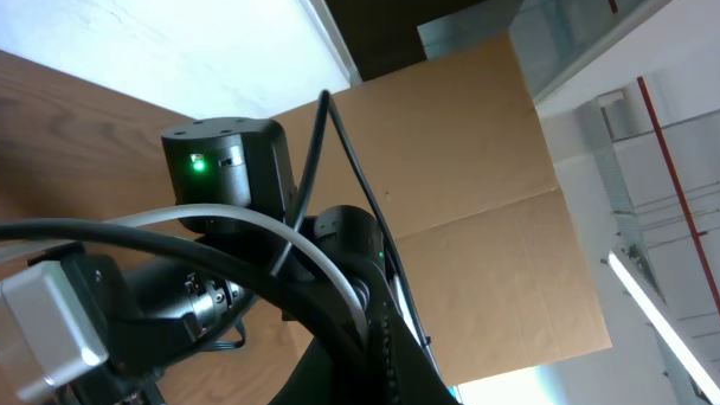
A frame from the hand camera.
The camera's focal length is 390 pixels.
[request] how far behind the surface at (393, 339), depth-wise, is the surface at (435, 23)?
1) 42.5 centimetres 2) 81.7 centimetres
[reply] 2) 81.7 centimetres
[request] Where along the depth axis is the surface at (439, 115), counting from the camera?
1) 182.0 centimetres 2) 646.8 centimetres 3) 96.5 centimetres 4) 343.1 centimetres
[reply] 3) 96.5 centimetres
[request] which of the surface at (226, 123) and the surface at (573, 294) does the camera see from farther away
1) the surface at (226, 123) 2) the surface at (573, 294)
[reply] 2) the surface at (573, 294)
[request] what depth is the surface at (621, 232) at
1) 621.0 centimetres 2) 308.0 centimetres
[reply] 2) 308.0 centimetres
